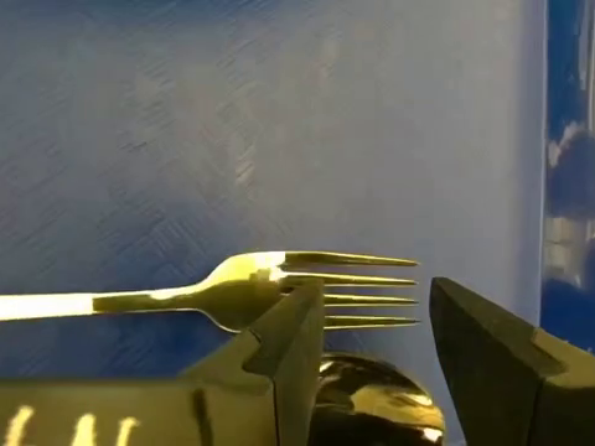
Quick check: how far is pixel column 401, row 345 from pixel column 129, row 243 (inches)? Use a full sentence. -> The segment joining pixel column 401, row 345 and pixel column 129, row 243 has a length of 3.3 inches.
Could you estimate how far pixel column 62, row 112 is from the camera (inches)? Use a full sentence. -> Pixel column 62, row 112 has a depth from the camera of 3.9 inches.
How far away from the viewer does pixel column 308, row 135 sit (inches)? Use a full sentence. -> Pixel column 308, row 135 is at a depth of 4.6 inches.
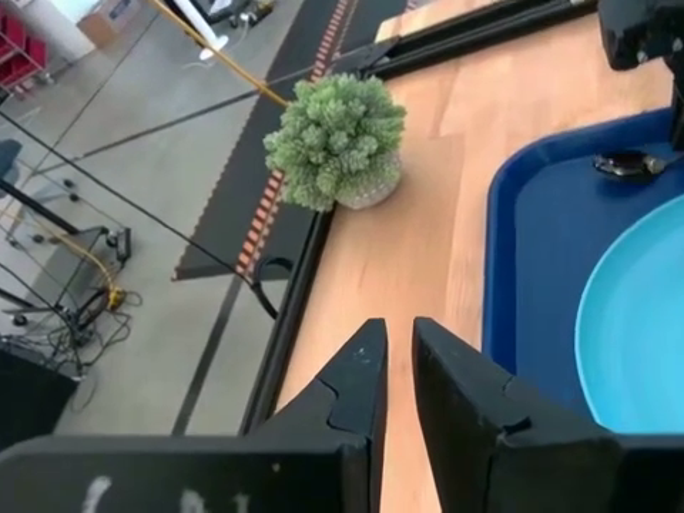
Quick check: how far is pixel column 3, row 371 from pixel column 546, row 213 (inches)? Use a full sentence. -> The segment joining pixel column 3, row 371 and pixel column 546, row 213 has a length of 89.6 inches.
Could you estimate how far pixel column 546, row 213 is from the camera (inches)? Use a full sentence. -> Pixel column 546, row 213 has a depth from the camera of 16.4 inches.
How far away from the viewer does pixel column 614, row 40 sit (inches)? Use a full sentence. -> Pixel column 614, row 40 is at a depth of 11.3 inches.
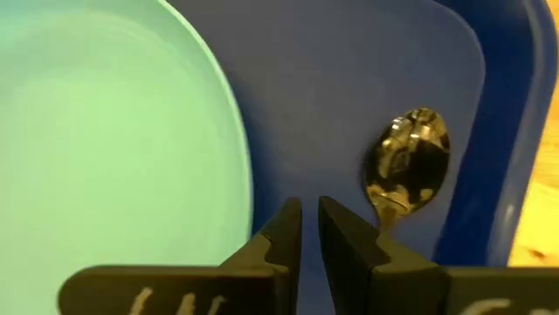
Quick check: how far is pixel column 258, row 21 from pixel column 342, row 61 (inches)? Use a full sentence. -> The segment joining pixel column 258, row 21 and pixel column 342, row 61 has a length of 2.2 inches.
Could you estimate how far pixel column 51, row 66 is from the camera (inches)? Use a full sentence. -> Pixel column 51, row 66 has a depth from the camera of 7.1 inches.
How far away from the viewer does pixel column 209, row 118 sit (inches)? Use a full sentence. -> Pixel column 209, row 118 is at a depth of 6.3 inches.
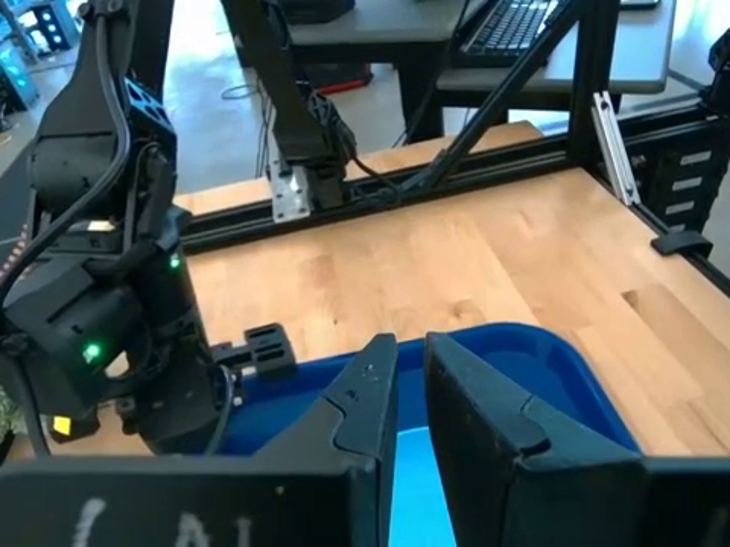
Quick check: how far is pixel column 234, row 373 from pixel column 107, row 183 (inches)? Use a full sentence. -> The segment joining pixel column 234, row 373 and pixel column 107, row 183 has a length of 7.0 inches.
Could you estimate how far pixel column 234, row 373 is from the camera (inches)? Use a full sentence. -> Pixel column 234, row 373 has a depth from the camera of 15.2 inches.
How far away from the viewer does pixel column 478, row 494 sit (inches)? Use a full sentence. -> Pixel column 478, row 494 is at a depth of 2.8 inches.
